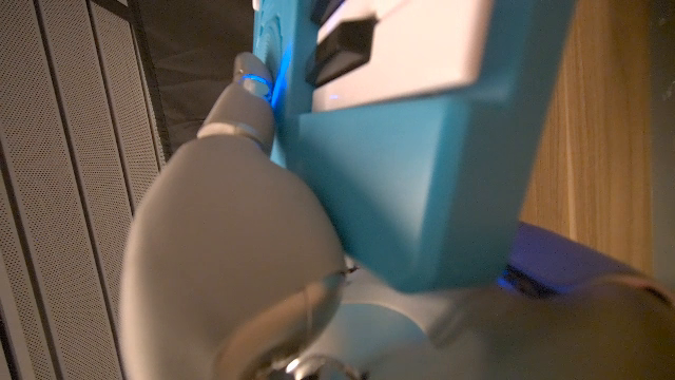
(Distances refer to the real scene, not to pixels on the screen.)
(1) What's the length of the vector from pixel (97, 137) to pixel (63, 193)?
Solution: Approximately 285 mm
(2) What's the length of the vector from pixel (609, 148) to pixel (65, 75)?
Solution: Approximately 1744 mm
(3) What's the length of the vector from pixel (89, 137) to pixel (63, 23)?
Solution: Approximately 462 mm
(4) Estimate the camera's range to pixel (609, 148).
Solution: Approximately 234 mm
